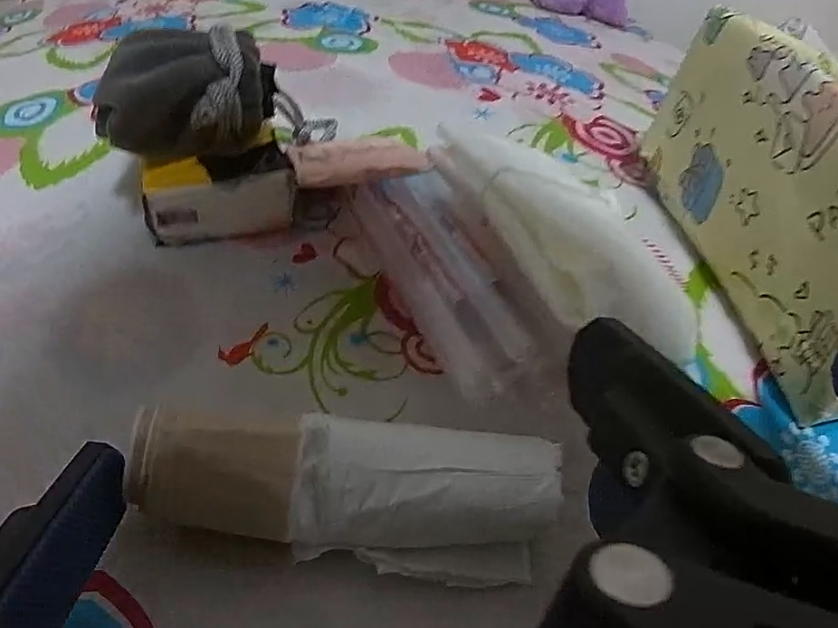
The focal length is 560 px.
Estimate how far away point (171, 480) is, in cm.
10.1
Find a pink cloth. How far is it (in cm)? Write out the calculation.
Position in the image: (356, 157)
Endpoints: (293, 169), (427, 153)
Span in pixels = √((427 − 293)² + (169 − 153)²) = 135 px
Actual span ≈ 4.3 cm
Distance from the camera = focal length × actual span ÷ span in pixels = 560 × 4.3 ÷ 135 = 17.8 cm
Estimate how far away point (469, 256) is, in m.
0.154
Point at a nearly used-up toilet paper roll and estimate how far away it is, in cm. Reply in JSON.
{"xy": [351, 486], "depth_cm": 10.4}
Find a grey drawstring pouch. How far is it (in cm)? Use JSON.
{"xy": [184, 97], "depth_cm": 15.7}
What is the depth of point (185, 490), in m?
0.101
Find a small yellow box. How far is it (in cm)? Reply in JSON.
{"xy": [212, 199], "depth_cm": 17.4}
